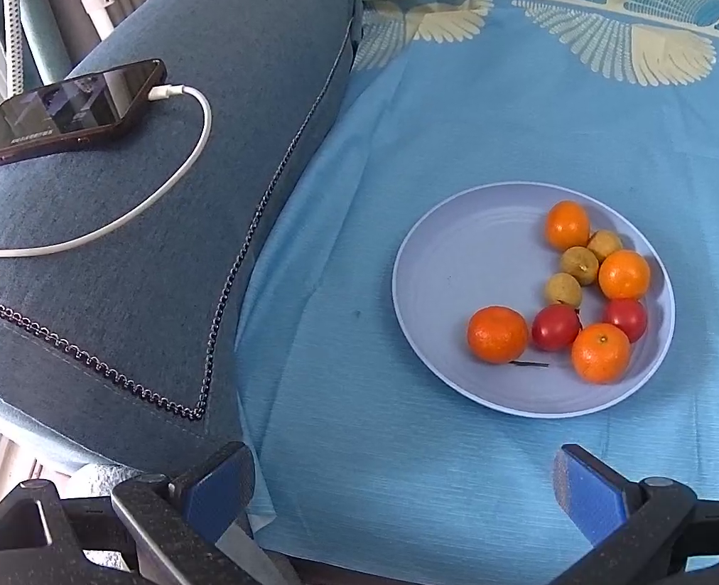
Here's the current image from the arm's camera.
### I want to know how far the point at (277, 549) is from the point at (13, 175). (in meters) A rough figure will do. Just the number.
0.28

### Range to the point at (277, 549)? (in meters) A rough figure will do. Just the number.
0.28

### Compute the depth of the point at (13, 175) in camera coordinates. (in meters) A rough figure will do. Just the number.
0.27

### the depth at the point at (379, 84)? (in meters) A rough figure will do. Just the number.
0.50

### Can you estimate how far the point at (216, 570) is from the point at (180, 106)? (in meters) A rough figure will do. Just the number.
0.30

